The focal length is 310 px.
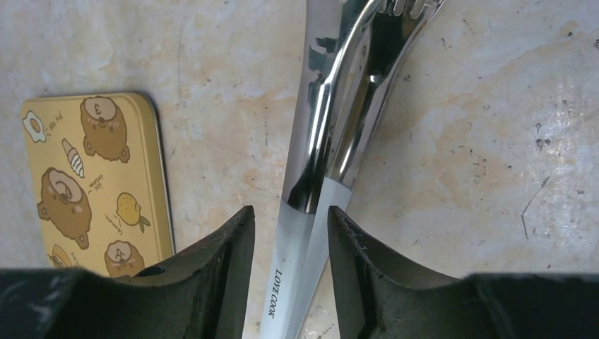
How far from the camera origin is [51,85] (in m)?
0.287

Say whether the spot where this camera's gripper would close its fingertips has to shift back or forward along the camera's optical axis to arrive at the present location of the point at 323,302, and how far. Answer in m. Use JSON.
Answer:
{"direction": "forward", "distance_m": 0.052}

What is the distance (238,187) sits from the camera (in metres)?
0.213

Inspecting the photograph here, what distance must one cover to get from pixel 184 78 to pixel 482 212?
203 mm

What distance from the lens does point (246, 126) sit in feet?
0.656

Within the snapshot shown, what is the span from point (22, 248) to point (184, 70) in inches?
14.04

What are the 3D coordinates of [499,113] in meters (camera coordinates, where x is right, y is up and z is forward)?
(0.092, 0.027, 0.139)

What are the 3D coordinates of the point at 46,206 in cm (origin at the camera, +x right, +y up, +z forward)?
(-25.9, -3.6, 30.8)

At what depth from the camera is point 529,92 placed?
133mm

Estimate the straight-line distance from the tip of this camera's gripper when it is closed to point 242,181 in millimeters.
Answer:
72

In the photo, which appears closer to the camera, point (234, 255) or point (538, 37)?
point (234, 255)

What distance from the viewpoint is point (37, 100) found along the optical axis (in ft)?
0.920

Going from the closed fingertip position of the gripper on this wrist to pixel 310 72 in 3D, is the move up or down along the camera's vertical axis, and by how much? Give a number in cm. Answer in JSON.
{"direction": "up", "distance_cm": 7.2}

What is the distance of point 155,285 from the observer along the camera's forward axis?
0.042 meters

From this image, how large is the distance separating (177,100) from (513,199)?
216mm

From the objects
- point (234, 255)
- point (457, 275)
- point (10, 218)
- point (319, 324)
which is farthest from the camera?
point (10, 218)

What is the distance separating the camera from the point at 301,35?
0.565 feet

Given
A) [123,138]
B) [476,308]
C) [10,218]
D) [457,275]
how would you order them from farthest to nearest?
1. [10,218]
2. [123,138]
3. [457,275]
4. [476,308]

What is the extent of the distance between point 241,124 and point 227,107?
0.016 metres

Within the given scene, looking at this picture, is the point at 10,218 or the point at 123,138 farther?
the point at 10,218

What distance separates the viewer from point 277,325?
186 mm

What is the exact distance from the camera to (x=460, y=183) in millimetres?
152

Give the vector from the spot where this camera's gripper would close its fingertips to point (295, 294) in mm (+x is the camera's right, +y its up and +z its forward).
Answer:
(2, -50, 25)

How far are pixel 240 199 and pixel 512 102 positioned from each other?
0.544ft

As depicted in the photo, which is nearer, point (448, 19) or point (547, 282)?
point (547, 282)

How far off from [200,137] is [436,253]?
0.169m

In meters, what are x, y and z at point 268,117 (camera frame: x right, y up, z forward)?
(-0.019, 0.034, 0.192)
